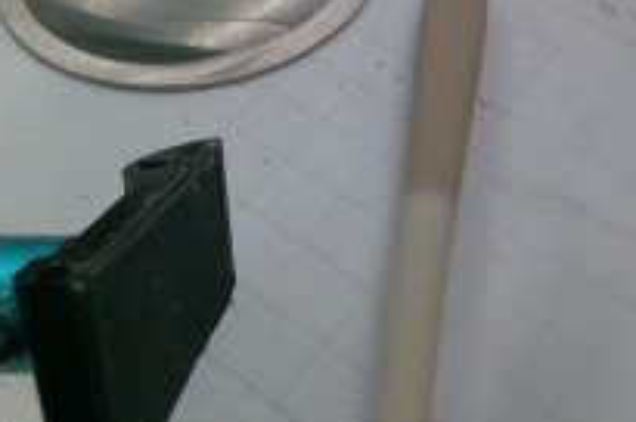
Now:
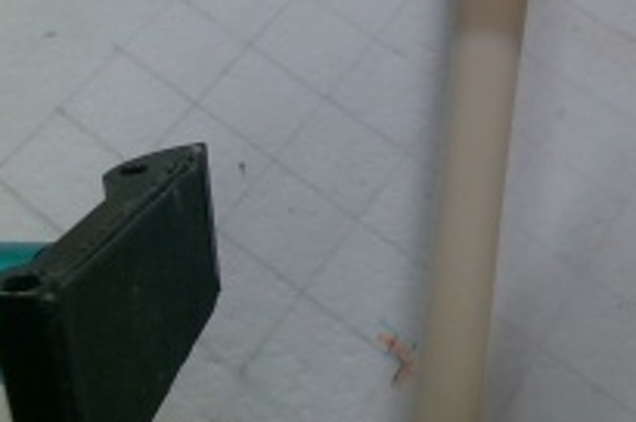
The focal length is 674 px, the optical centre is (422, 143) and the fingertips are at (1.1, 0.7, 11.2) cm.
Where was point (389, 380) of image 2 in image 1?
out of view
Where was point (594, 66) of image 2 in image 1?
[522, 215]
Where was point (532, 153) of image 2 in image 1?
[470, 287]
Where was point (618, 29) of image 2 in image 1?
[542, 185]
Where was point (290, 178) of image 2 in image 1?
[270, 311]
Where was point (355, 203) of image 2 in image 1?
[323, 330]
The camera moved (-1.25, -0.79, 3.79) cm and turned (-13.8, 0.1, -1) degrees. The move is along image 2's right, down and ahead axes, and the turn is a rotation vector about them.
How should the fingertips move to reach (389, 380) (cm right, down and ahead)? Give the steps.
In image 1: out of view, so can't triangulate
Depth: about 13.5 cm
Right of the camera = (x - centre x) * depth / focal length = (389 - 422) * 13.5 / 674 = -0.7 cm
Down from the camera = (y - centre y) * depth / focal length = (380 - 143) * 13.5 / 674 = 4.7 cm
Offset = (right, down, depth) - fingertips = (-0.7, 4.7, 13.5) - (1.1, 0.7, 11.2) = (-1.8, 4.0, 2.3) cm
Would closing now pinch that exact spot? no
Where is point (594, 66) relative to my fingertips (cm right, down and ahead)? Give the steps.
In image 1: (522, 215)
Lens distortion: small
Without the rotation = (522, 215) rotated by (13.8, -0.1, 1) degrees = (521, 54)
Parallax in x = 521 - 594 = -73 px
Pixels from centre = 521 - 422 = 99 px
Depth = (focal length * move right - pixels from centre * move ahead) / parallax = (674 * (-1.25) - 99 * 3.79) / (-73) = (-842.5 - 375.21) / (-73) = -1217.71 / (-73) = 16.7 cm
Right of the camera = (x - centre x) * depth / focal length = (594 - 422) * 16.7 / 674 = 4.3 cm
Down from the camera = (y - centre y) * depth / focal length = (66 - 143) * 16.7 / 674 = -1.9 cm
Offset = (right, down, depth) - fingertips = (4.3, -1.9, 16.7) - (1.1, 0.7, 11.2) = (3.2, -2.6, 5.5) cm
Would closing now pinch that exact spot? no
